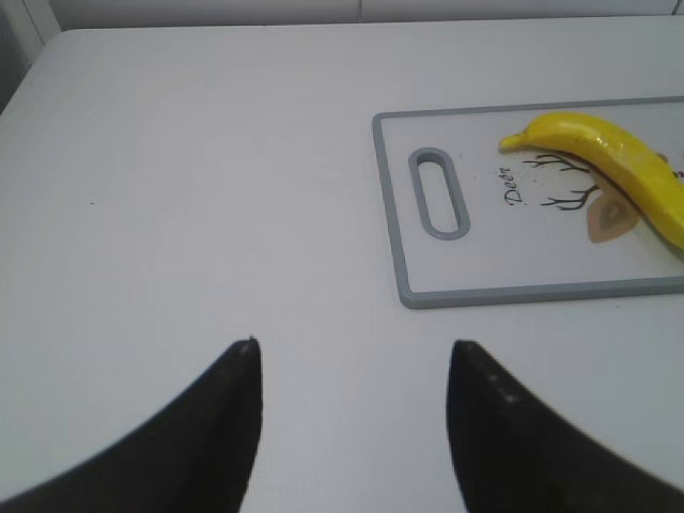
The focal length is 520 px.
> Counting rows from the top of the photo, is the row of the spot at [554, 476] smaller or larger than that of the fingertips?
The row number is larger for the spot at [554, 476].
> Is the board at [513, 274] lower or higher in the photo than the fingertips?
The board at [513, 274] is higher in the photo.
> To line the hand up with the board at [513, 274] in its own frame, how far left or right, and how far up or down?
The gripper should go 12.6 centimetres to the right and 9.3 centimetres down.
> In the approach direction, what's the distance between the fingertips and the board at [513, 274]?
26.9 centimetres from the fingertips.
